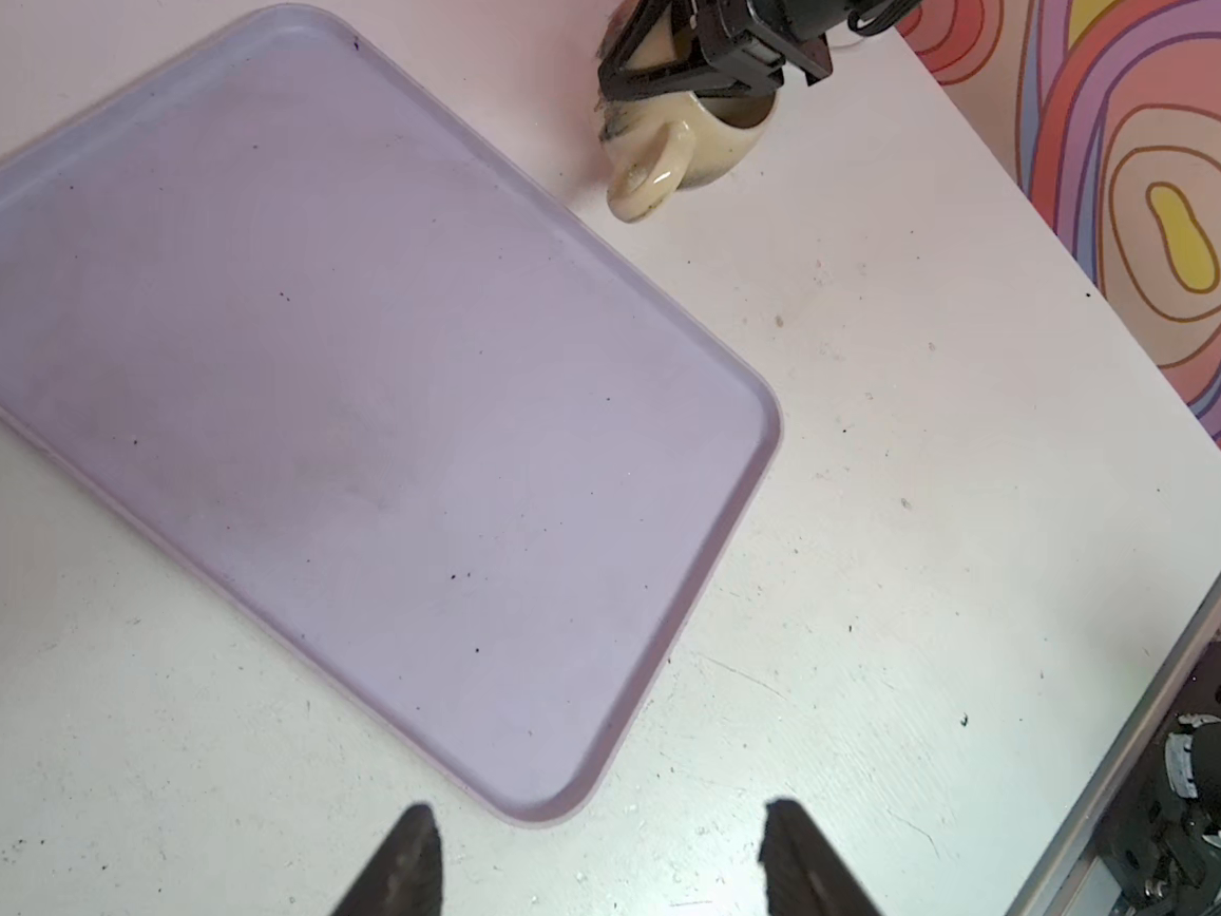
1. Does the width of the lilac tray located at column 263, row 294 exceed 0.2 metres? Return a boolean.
True
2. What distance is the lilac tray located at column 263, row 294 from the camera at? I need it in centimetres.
Estimated at 36 centimetres.
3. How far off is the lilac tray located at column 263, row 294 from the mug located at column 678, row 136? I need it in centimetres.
Around 22 centimetres.
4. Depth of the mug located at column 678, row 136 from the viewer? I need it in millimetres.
The mug located at column 678, row 136 sits about 365 millimetres away.
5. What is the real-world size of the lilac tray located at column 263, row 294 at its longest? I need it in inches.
Roughly 15 inches.
